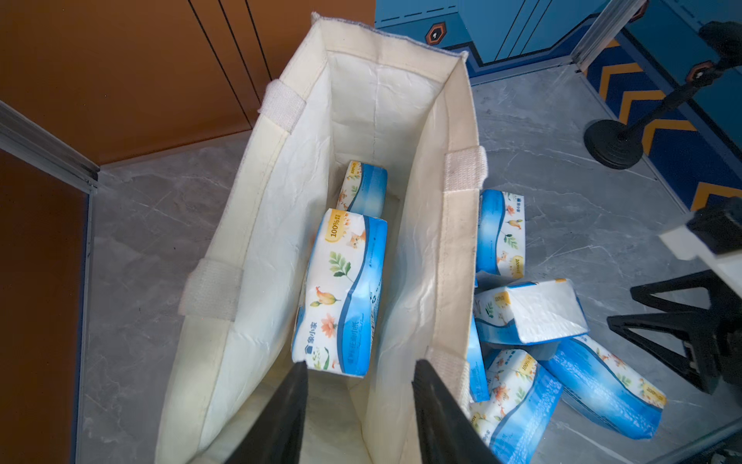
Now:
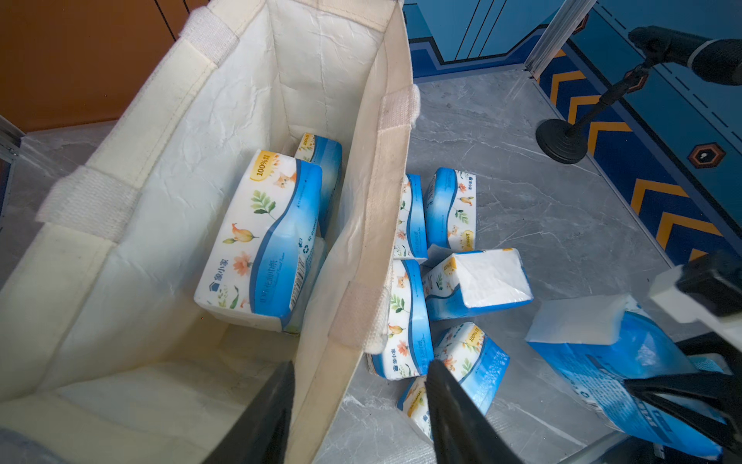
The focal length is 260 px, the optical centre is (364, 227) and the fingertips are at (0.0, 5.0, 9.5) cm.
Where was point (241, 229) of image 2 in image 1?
[324, 292]
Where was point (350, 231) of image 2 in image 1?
[421, 291]
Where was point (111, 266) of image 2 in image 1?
[230, 342]
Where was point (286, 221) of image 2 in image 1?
[361, 282]
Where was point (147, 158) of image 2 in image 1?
[244, 236]
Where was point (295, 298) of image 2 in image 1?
[371, 350]
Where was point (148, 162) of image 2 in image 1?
[245, 239]
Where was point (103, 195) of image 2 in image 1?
[220, 280]
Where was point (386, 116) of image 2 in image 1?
[452, 177]
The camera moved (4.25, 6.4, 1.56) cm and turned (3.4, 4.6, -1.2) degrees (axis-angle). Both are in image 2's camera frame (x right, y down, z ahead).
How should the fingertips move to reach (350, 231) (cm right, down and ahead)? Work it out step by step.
Match in image 1: (421, 291)
Lens distortion: small
Without the rotation = (421, 291) rotated by (-3.4, -4.6, 1.2) degrees = (399, 308)
Disparity in y = 308 - 231 = 77 px
Pixels from centre = 308 - 227 = 81 px
Depth = (focal length * move down - pixels from centre * move ahead) / disparity = (260 * 6.4 - 81 * 1.56) / 77 = (1664 - 126.36) / 77 = 1537.64 / 77 = 20.0 cm
Right of the camera = (x - centre x) * depth / focal length = (350 - 364) * 20.0 / 260 = -1.1 cm
Down from the camera = (y - centre y) * depth / focal length = (231 - 227) * 20.0 / 260 = 0.3 cm
From the fingertips = (right, down, depth) - fingertips = (-1.1, 0.3, 20.0) - (0.0, 5.0, 9.5) = (-1.1, -4.7, 10.5) cm
Between the fingers? no
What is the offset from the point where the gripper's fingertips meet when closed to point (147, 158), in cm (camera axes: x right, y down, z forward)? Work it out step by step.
Match in image 1: (244, 236)
Lens distortion: small
Without the rotation = (244, 236) rotated by (-3.4, -4.6, 1.2) degrees = (217, 249)
Disparity in y = 249 - 158 = 91 px
Pixels from centre = 249 - 227 = 22 px
Depth = (focal length * move down - pixels from centre * move ahead) / disparity = (260 * 6.4 - 22 * 1.56) / 91 = (1664 - 34.32) / 91 = 1629.68 / 91 = 17.9 cm
Right of the camera ~ -14.9 cm
Down from the camera ~ -4.5 cm
From the fingertips = (right, down, depth) - fingertips = (-14.9, -4.5, 17.9) - (0.0, 5.0, 9.5) = (-14.9, -9.5, 8.4) cm
Between the fingers? no
